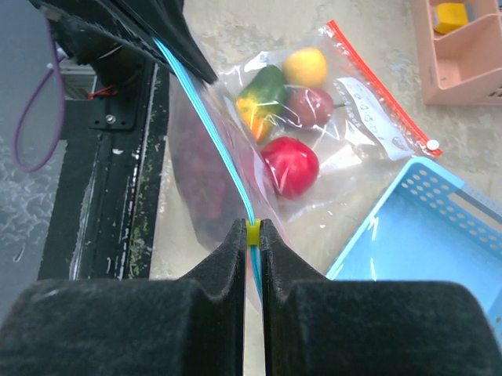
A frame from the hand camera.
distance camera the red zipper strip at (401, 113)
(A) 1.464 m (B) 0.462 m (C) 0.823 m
B
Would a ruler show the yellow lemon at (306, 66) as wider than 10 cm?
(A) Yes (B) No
B
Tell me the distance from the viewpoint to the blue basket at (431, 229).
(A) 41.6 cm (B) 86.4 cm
A
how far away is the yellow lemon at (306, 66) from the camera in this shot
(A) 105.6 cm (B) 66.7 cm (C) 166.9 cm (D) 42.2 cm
D
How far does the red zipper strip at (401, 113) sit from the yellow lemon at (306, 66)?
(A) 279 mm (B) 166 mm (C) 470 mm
B
